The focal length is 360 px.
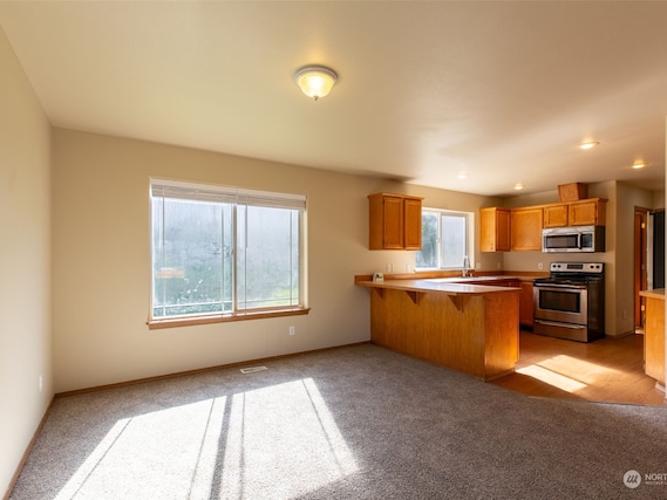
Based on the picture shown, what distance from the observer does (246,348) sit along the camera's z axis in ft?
14.0

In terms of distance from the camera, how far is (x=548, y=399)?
10.4ft

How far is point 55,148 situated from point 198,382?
2.60 meters

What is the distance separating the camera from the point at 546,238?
20.0 ft

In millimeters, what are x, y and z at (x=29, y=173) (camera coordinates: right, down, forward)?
(-2100, -527, 2485)

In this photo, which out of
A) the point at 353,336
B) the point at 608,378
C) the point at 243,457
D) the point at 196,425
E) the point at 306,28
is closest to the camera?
the point at 306,28

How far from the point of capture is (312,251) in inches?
187

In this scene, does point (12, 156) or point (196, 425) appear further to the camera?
point (196, 425)

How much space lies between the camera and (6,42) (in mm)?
1983

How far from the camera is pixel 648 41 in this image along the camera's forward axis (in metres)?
1.97

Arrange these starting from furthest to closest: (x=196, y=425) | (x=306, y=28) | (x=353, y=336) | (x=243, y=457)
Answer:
(x=353, y=336) > (x=196, y=425) > (x=243, y=457) > (x=306, y=28)

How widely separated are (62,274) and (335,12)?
10.7 ft

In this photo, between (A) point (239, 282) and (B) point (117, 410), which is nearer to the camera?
(B) point (117, 410)

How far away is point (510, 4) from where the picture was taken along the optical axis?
1686 millimetres

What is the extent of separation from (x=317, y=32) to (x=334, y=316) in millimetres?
3677

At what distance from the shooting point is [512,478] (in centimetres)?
205

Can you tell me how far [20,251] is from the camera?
2.28 m

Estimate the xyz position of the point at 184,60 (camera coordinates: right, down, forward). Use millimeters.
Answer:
(-913, -1164, 2198)

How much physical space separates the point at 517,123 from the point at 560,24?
142 centimetres

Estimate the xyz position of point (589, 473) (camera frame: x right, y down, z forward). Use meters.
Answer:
(1.50, 1.31, 2.09)

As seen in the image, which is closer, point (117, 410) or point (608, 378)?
point (117, 410)

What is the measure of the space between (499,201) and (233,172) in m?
5.33

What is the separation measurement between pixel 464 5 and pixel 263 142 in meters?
2.44
